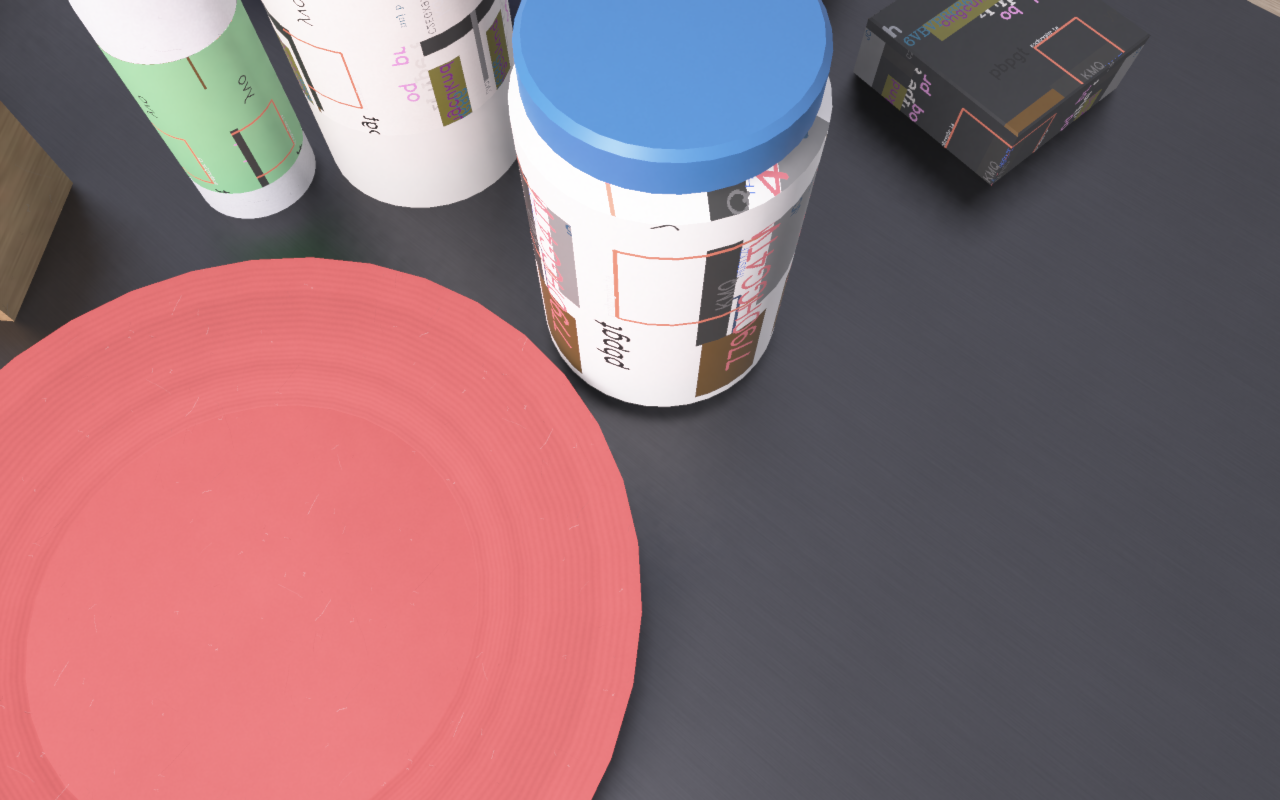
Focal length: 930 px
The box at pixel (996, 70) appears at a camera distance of 0.337m.
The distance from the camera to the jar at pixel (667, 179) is 0.204m.
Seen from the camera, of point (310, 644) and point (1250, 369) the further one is point (1250, 369).
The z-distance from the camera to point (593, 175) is 0.210m.
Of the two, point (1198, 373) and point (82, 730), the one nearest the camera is point (82, 730).
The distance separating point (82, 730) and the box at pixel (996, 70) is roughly 0.366m.
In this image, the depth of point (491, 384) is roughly 0.302m.
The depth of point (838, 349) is 0.322m.
